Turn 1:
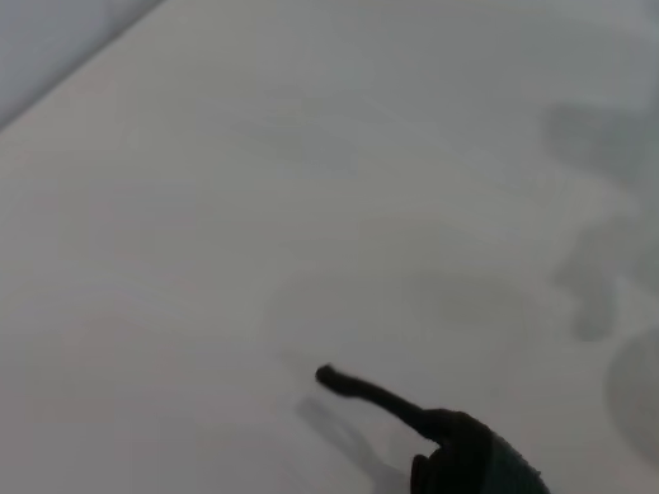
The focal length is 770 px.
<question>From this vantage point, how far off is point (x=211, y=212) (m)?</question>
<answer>0.334</answer>
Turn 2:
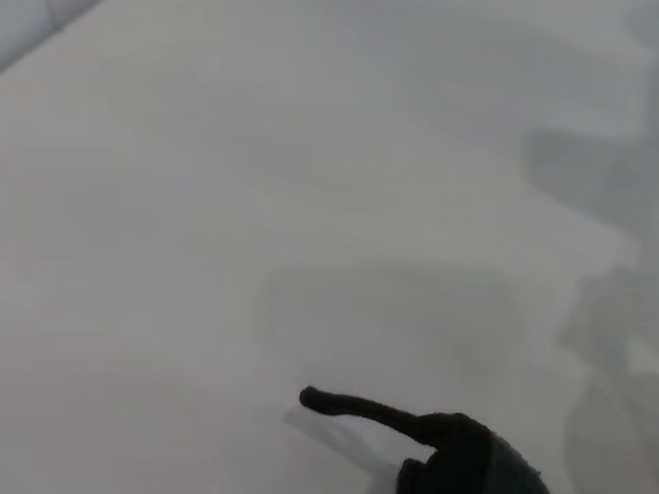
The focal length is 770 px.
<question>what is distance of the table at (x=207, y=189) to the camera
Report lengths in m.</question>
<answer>0.326</answer>
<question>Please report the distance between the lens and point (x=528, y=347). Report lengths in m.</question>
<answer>0.281</answer>
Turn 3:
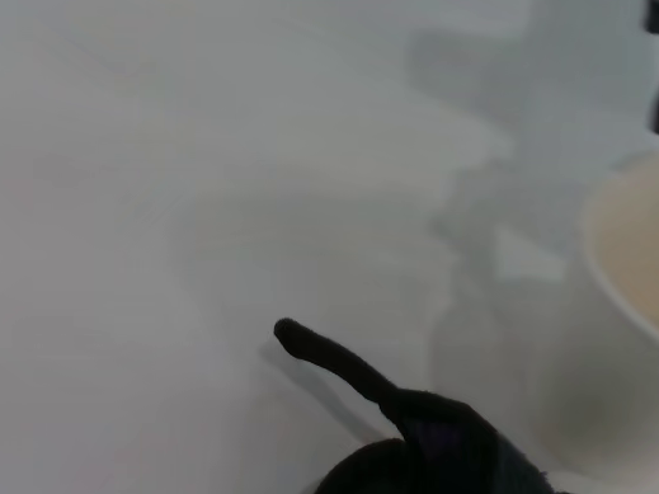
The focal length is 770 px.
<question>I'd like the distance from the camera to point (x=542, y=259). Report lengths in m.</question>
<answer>0.281</answer>
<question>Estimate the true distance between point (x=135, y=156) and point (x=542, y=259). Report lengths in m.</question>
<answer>0.156</answer>
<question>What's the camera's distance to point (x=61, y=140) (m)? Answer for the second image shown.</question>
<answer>0.342</answer>
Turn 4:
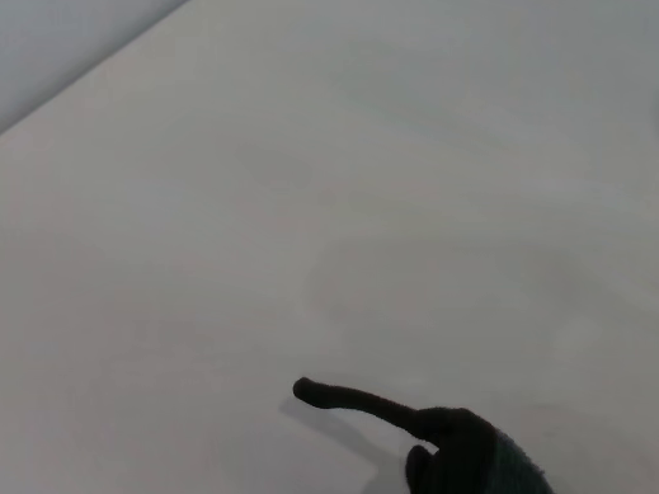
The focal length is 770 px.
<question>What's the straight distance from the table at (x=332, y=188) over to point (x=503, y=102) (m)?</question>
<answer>0.104</answer>
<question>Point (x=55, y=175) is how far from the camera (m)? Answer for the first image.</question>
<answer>0.348</answer>
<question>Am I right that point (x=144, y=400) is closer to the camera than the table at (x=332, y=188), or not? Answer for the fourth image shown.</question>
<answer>Yes</answer>
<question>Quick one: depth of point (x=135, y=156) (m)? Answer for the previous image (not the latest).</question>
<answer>0.293</answer>
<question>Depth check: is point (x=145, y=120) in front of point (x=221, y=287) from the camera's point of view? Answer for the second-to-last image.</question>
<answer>No</answer>
